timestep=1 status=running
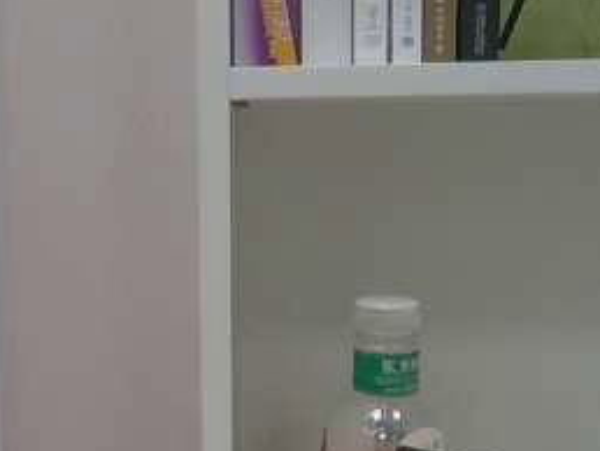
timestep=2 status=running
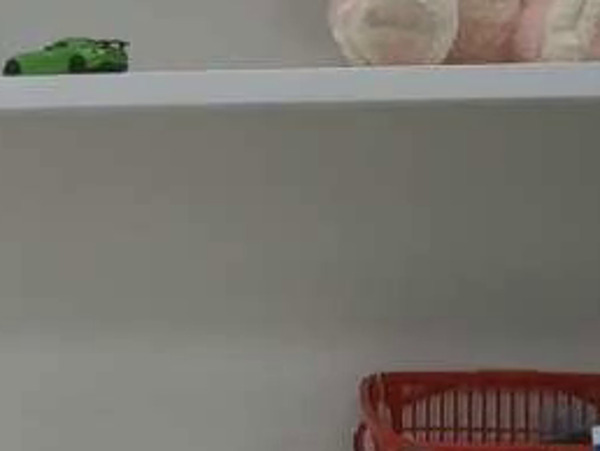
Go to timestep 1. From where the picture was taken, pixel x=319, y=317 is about 78.8 centimeters away.
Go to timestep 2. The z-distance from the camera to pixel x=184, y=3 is 73.2 centimeters.
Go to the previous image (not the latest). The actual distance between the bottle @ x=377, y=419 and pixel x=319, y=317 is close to 22.1 centimeters.
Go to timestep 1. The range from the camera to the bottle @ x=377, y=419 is 57.3 centimeters.
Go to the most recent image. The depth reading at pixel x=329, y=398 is 77.2 centimeters.
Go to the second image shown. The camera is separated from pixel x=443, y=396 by 76.6 centimeters.
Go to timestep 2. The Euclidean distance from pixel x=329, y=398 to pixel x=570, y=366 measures 19.4 centimeters.
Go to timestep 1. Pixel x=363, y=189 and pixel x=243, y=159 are 10.3 centimeters apart.
